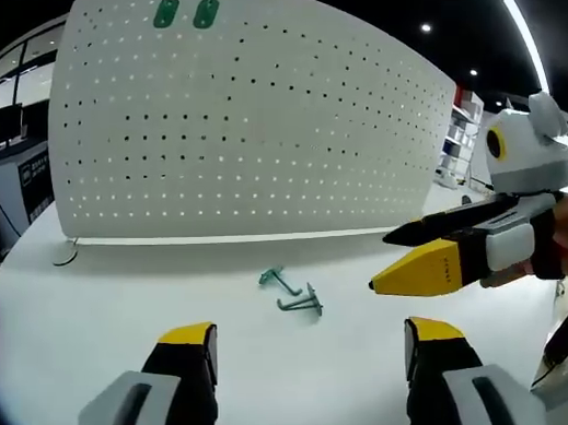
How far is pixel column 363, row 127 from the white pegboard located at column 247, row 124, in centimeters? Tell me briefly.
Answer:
My estimate is 18.1 cm.
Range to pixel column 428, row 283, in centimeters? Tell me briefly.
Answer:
That's 8.8 cm.
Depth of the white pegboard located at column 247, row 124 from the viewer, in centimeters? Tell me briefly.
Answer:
27.7 cm.
